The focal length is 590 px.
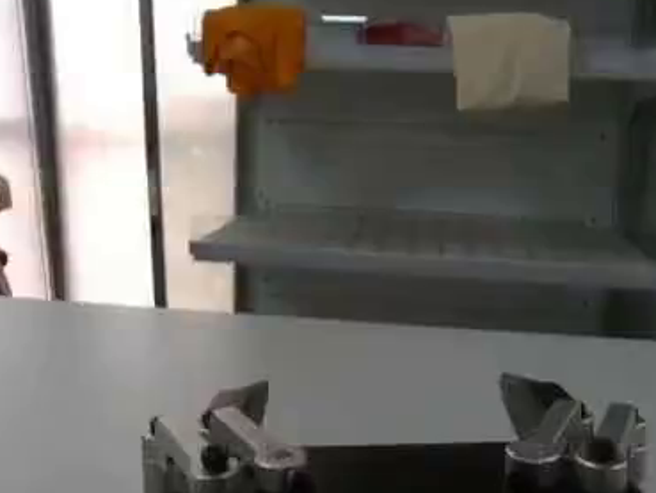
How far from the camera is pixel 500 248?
1141 millimetres

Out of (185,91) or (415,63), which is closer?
(415,63)

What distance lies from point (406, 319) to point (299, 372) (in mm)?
1045

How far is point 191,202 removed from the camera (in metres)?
1.765

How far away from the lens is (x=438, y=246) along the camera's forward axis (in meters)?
1.149

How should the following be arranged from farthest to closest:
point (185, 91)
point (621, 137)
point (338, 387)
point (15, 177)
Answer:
point (15, 177)
point (185, 91)
point (621, 137)
point (338, 387)

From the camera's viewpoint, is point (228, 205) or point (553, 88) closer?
point (553, 88)

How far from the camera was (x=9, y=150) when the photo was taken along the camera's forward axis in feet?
6.202

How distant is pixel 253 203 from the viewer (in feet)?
4.932

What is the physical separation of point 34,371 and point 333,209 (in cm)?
103.1

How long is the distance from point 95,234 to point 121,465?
1.667 m

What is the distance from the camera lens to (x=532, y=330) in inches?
55.69

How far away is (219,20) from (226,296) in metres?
0.922

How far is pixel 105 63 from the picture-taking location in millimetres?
1754

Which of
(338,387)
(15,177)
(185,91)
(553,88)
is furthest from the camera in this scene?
(15,177)

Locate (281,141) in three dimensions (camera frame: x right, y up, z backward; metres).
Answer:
(-0.109, 0.253, -1.456)

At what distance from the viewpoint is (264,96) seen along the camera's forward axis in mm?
1440

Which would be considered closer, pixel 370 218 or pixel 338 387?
pixel 338 387

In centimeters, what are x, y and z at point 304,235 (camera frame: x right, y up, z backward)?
(-4.4, 2.1, -121.1)

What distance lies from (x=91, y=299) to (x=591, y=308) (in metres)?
1.491

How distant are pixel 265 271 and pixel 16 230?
3.067 ft

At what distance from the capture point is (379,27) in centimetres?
113.5

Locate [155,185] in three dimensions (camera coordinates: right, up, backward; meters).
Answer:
(-0.293, 0.102, -1.041)
